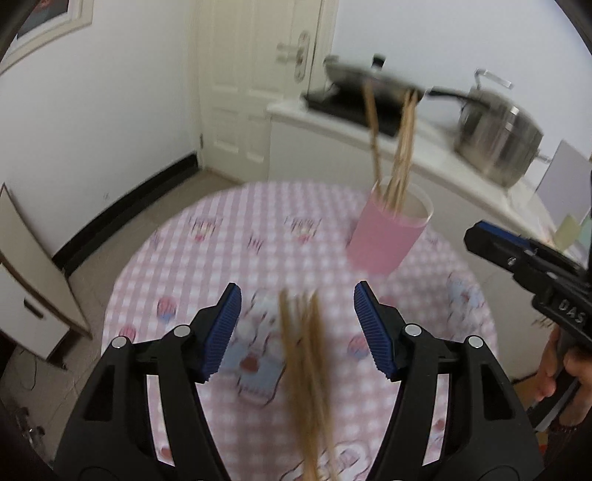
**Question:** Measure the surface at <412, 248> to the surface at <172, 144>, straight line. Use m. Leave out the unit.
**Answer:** 1.64

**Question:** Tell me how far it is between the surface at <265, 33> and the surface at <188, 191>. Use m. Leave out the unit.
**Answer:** 1.12

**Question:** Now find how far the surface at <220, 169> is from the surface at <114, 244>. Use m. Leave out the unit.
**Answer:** 0.93

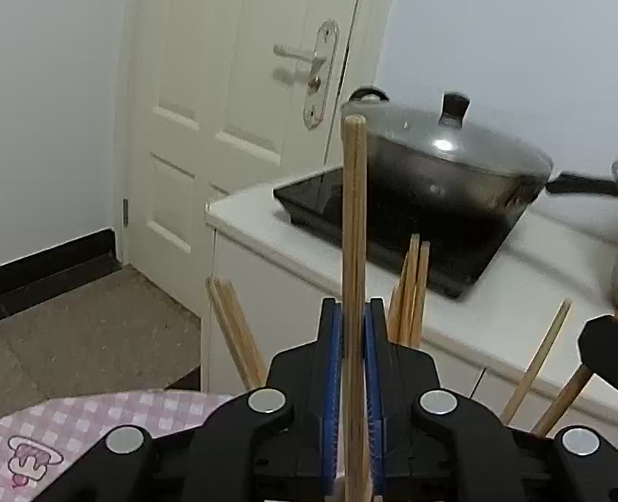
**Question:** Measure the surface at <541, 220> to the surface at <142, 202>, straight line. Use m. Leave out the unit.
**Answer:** 1.30

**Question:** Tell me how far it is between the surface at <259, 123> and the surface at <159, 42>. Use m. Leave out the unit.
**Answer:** 0.49

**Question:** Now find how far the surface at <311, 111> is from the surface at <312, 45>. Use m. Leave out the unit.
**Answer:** 0.15

